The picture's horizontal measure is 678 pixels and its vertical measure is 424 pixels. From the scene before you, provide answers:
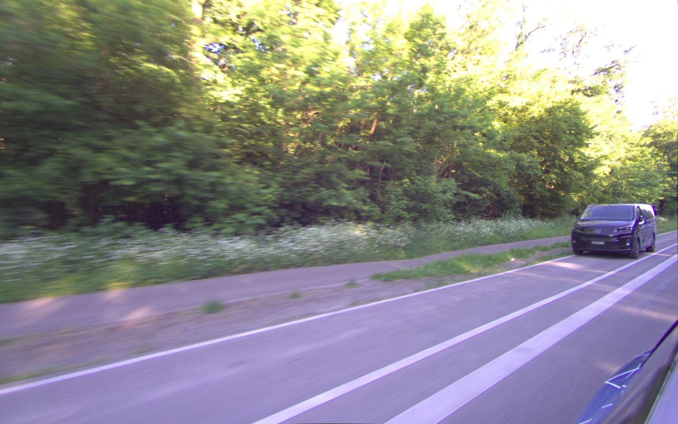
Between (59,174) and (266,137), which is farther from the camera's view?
(266,137)

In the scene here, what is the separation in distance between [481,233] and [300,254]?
406 inches

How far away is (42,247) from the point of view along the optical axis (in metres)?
6.96

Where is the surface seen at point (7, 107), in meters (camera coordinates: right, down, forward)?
(-7.31, -2.15, 7.83)

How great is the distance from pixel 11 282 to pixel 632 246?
16.5m

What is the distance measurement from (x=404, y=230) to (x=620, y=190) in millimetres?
39039

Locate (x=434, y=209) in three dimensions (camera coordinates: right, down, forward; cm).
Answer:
(544, 9, 1900)

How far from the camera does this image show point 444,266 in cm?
991

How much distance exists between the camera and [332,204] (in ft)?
45.1

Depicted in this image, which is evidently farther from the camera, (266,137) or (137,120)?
(266,137)

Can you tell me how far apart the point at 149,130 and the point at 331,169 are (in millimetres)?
6753

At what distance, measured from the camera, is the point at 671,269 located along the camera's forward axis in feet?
30.2

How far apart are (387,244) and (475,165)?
10610 millimetres

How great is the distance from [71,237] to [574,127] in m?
30.1

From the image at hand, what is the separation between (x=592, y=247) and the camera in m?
12.3

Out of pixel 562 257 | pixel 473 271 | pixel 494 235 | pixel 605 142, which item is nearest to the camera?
pixel 473 271

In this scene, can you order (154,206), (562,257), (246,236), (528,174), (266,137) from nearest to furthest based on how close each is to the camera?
(246,236)
(562,257)
(154,206)
(266,137)
(528,174)

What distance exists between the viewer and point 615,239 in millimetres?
11783

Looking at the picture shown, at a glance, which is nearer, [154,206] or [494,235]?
[154,206]

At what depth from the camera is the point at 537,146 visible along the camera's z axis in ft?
82.4

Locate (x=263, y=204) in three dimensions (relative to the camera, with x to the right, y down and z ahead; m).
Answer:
(-2.40, -0.13, 11.87)

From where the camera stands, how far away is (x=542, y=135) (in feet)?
80.2

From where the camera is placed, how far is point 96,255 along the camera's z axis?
24.5 ft
